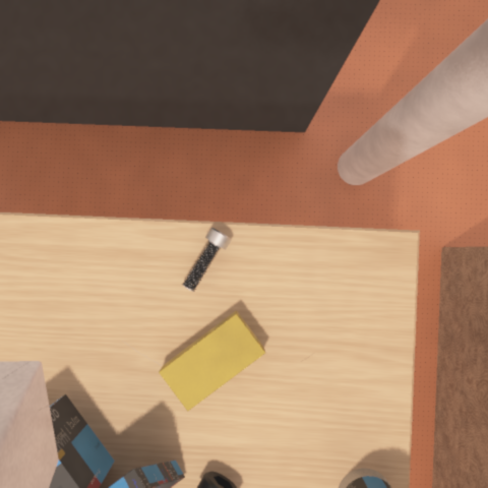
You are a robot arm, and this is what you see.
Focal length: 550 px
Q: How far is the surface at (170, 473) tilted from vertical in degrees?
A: 0°
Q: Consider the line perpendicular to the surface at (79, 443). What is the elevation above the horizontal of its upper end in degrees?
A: 0°
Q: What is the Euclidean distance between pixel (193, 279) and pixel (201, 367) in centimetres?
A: 6.6 centimetres
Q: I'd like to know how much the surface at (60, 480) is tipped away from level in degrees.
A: 0°
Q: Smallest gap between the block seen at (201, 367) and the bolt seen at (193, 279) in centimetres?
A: 3.1 centimetres
